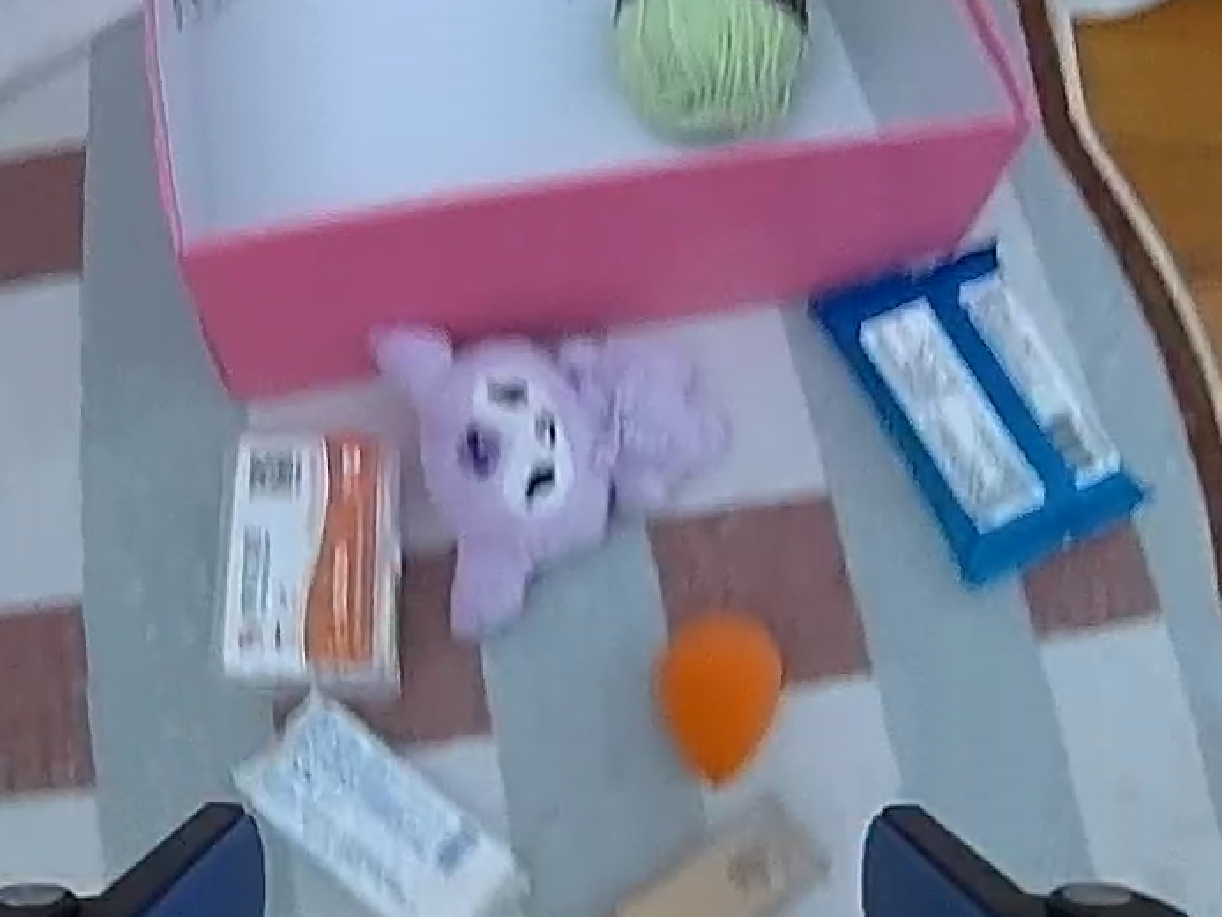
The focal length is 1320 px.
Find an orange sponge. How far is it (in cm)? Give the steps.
Position in the image: (715, 692)
Edge pixels: (720, 611), (720, 787)
Size in the image = 787 - 611 = 176 px
Actual size ≈ 5.7 cm
Depth = focal length * actual size / size in the image = 1320 * 5.7 / 176 = 42.8 cm
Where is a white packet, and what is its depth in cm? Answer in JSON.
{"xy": [374, 831], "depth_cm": 39.7}
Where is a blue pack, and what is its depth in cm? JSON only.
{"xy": [977, 420], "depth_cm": 46.4}
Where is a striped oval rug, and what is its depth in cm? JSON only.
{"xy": [7, 420], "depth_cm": 47.0}
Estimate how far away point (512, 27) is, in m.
0.542
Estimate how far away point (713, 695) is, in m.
0.410
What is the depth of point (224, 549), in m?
0.454
